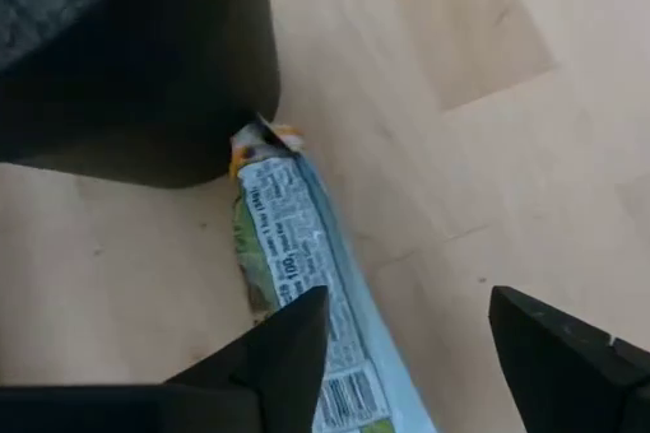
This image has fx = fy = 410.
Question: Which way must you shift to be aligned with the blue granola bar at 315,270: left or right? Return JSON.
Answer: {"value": "left"}

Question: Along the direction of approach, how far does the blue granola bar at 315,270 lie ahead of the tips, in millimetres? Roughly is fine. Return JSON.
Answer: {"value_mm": 15}

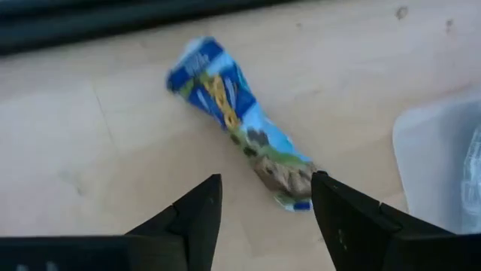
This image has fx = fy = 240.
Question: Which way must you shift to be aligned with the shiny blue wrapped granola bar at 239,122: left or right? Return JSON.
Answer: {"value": "left"}

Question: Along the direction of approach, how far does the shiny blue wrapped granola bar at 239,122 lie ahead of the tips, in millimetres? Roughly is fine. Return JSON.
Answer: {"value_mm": 30}

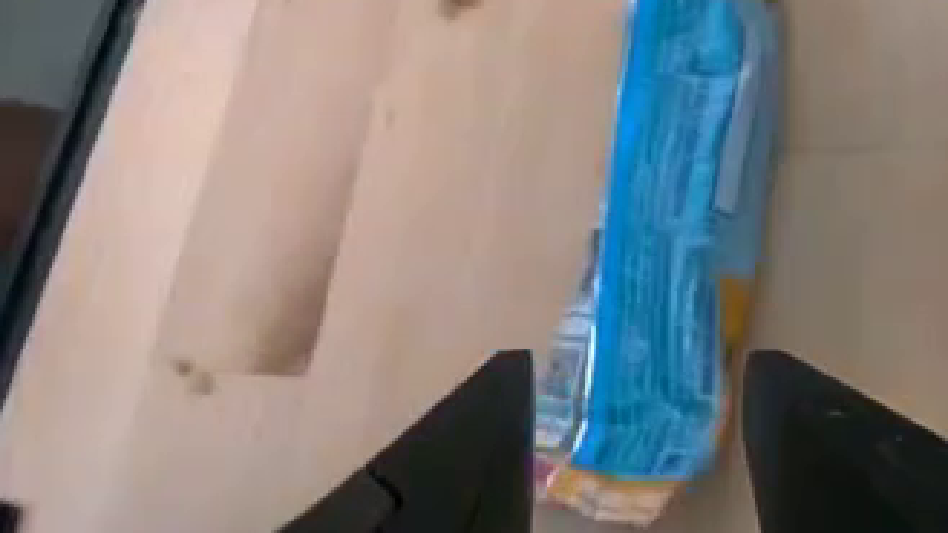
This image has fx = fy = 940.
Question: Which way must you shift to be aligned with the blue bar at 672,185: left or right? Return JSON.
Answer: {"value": "right"}

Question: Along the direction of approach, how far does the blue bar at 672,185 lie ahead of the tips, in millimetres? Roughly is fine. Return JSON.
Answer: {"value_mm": 58}

